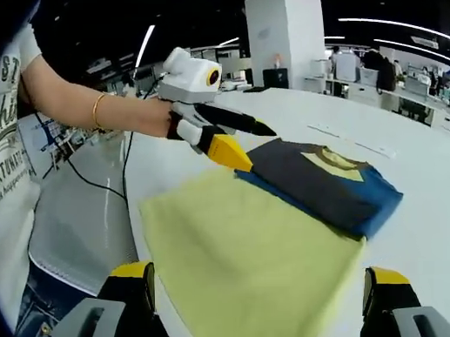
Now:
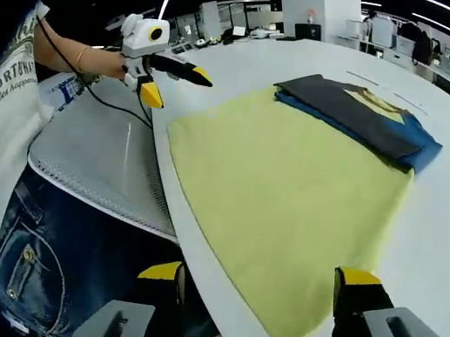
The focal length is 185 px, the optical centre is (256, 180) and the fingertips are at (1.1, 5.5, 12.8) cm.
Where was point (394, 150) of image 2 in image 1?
[347, 219]
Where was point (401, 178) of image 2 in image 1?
[353, 247]
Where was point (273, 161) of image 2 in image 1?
[231, 248]
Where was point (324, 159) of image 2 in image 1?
[276, 242]
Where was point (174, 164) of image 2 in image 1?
[149, 249]
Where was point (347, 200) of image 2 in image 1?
[296, 281]
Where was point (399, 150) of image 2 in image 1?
[352, 218]
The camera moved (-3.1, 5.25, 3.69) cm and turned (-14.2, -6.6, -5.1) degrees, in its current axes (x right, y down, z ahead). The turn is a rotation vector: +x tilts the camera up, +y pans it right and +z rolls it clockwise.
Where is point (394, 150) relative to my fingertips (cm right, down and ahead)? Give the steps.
Match in image 1: (347, 219)
Lens distortion: too large to triangulate
Depth by eye ≈ 20.3 cm
Right of the camera ≈ 19.3 cm
Down from the camera ≈ -4.3 cm
Offset = (right, down, depth) − fingertips = (19.3, -4.3, 20.3) − (1.1, 5.5, 12.8) = (18.2, -9.8, 7.5) cm
Would closing now pinch that exact spot? no
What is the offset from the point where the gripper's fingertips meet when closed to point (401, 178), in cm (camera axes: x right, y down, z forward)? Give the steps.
Match in image 1: (353, 247)
Lens distortion: too large to triangulate
Depth by eye ≈ 18.0 cm
Right of the camera ≈ 18.2 cm
Down from the camera ≈ -0.4 cm
Offset = (right, down, depth) − fingertips = (18.2, -0.4, 18.0) − (1.1, 5.5, 12.8) = (17.1, -5.9, 5.2) cm
Would closing now pinch that exact spot? no
